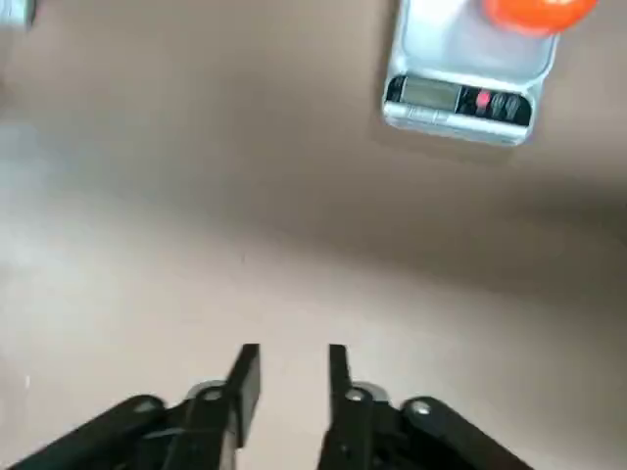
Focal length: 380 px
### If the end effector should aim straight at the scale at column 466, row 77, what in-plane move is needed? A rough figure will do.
15 cm to the right, 18 cm up

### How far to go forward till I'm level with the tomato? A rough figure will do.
17 cm

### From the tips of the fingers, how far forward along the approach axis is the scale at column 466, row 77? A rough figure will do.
22 cm

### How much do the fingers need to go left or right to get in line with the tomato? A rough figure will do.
18 cm to the right

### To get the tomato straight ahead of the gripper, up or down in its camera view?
up

